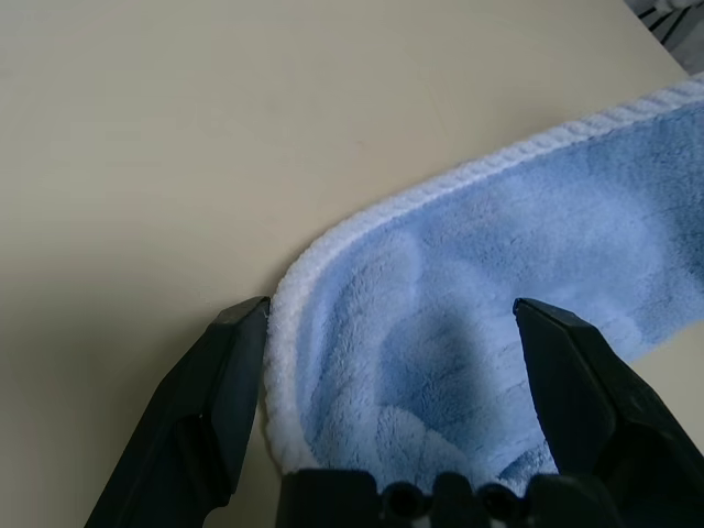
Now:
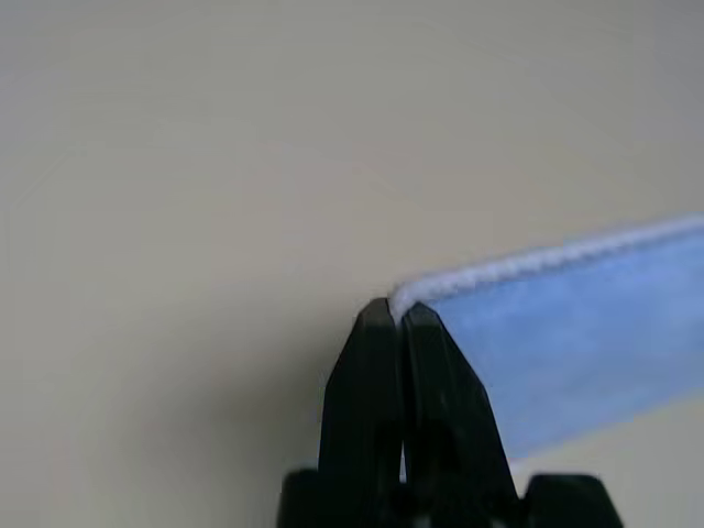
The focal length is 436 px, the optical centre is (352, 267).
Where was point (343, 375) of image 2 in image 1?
on the gripper
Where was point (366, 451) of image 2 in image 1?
on the gripper
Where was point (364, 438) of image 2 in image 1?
on the gripper
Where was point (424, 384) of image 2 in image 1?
on the gripper
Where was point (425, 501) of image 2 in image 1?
on the gripper
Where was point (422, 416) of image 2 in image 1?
on the gripper
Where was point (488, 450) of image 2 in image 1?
on the gripper
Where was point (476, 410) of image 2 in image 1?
on the gripper
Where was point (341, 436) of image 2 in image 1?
on the gripper
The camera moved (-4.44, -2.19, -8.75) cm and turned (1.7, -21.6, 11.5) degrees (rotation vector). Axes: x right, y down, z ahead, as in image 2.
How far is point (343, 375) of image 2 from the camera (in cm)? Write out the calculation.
Same point in image 1: it moves with the camera, so can't triangulate
Depth ≈ 8.3 cm
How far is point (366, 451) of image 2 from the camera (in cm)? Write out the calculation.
Same point in image 1: it moves with the camera, so can't triangulate
Depth ≈ 7.0 cm
